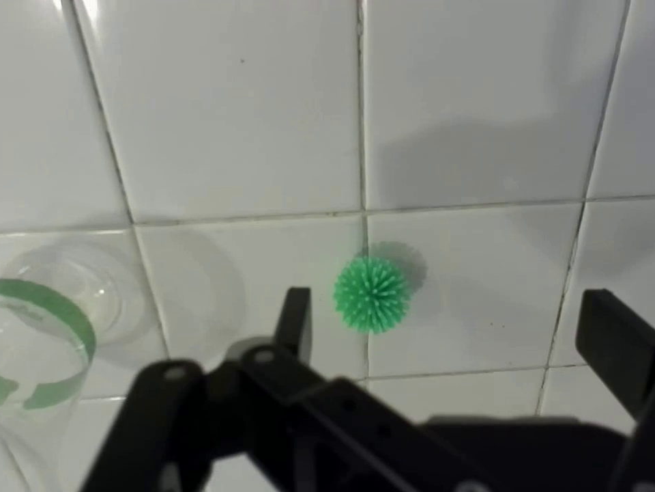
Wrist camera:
Please determine how far apart point <50, 385> and the green spiky ball seen at <371, 296> are. Reply in plain English.
Close to 162 millimetres.
Work out how far the green spiky ball seen at <371, 296> is from the camera's viewpoint. Reply in plain English.
That's 247 millimetres.
Find the distance between point <350, 251> and the camera. Reply in plain English.
Approximately 257 millimetres.
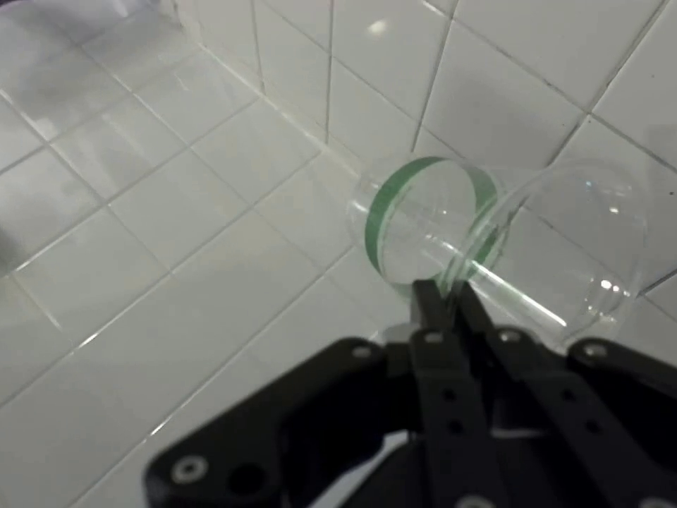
Please determine how far apart point <47, 62> and point <266, 39> are. Reply in plain English.
Close to 320 millimetres.
Work out how far point <120, 331> is from the camera's viewpoint. Reply in plain English.
That's 516 millimetres.
Find the distance between point <382, 295> and the camera. Reply in plain English.
Approximately 541 millimetres.
